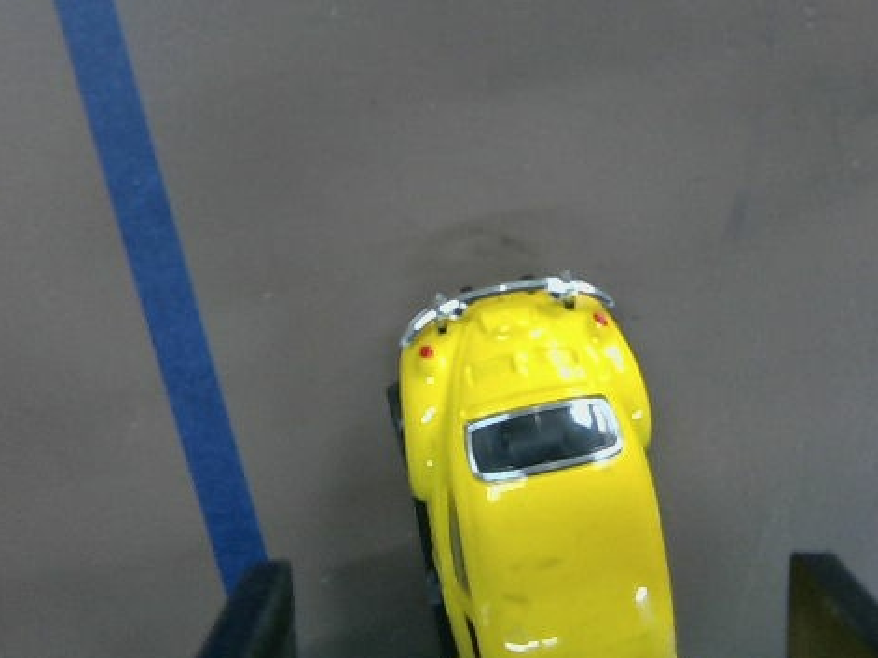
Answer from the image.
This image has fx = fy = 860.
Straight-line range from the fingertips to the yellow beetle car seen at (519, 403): 0.037 metres.
